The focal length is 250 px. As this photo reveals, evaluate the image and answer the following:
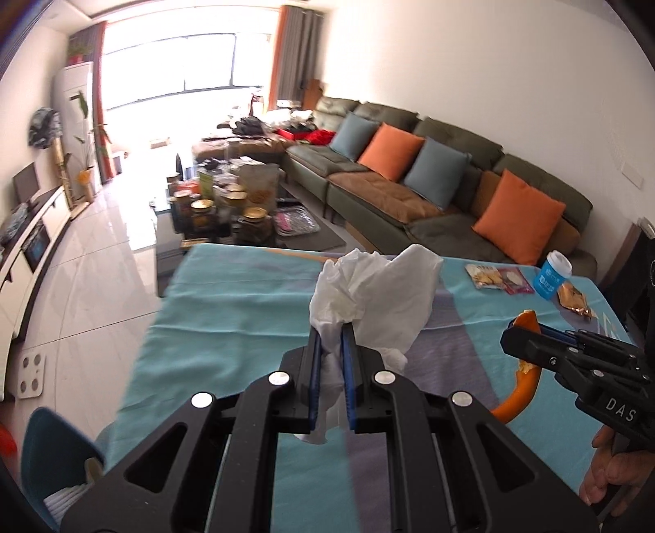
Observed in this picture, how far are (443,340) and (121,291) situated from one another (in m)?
1.593

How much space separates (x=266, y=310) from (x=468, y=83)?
2.174m

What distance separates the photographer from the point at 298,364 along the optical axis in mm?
89

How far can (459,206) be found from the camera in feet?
4.778

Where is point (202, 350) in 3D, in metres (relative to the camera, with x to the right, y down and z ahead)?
(-0.115, 0.077, 0.196)

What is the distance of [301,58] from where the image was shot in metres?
2.706

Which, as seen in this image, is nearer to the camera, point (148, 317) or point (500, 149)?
point (148, 317)

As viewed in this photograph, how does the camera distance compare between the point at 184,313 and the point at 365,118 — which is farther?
the point at 365,118

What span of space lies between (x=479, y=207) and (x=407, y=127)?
0.949 m

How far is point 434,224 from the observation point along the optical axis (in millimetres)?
1248

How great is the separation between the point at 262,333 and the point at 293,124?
9.379 feet

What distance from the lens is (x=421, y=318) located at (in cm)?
12.5

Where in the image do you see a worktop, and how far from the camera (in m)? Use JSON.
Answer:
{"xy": [229, 295], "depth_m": 0.253}

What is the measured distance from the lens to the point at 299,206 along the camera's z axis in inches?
44.91

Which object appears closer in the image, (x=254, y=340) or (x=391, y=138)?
(x=254, y=340)

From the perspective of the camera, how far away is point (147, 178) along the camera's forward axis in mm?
2384

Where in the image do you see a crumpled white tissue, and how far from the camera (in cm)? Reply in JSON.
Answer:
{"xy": [381, 295], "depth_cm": 12.5}

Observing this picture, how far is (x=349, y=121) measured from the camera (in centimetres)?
205.6

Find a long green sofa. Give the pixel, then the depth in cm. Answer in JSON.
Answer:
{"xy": [458, 233], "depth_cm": 124.6}

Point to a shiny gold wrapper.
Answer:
(575, 297)

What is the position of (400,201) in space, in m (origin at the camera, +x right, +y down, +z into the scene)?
(0.406, -0.362, 1.373)

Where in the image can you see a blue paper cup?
[553, 277]
